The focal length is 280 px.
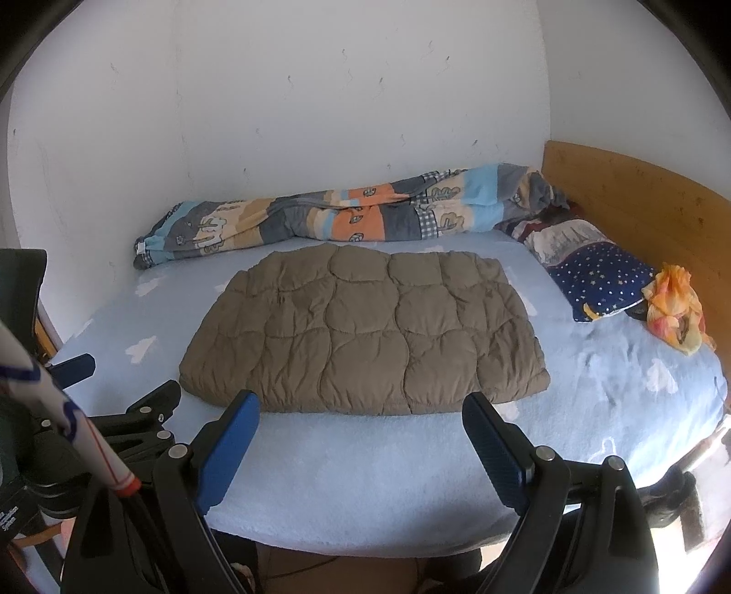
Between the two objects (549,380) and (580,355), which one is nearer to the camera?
(549,380)

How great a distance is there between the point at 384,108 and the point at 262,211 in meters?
0.77

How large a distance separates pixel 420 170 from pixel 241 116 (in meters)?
0.96

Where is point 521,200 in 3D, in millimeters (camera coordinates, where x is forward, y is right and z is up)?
(815, 568, 406)

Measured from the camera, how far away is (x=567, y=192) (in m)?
0.95

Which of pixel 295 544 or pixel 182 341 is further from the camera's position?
pixel 182 341

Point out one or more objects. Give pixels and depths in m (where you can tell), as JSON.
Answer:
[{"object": "orange cloth", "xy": [676, 306]}, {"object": "wooden headboard", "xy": [640, 201]}, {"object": "starry blue pillow", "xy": [599, 279], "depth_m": 0.518}]

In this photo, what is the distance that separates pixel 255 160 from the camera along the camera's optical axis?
1.23 meters

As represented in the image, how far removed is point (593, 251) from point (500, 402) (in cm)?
62.3

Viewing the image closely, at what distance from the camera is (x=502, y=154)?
44.56 inches

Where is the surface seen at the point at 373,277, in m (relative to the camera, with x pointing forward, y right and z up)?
(0.447, 0.022, 0.062)

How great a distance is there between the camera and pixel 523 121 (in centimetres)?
100.6

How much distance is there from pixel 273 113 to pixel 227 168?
0.39 meters

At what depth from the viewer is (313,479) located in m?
0.31

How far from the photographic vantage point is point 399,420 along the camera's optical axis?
1.182 ft

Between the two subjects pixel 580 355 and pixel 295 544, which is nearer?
pixel 295 544

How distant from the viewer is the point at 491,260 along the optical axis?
0.49m

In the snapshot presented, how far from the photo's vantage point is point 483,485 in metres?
0.28
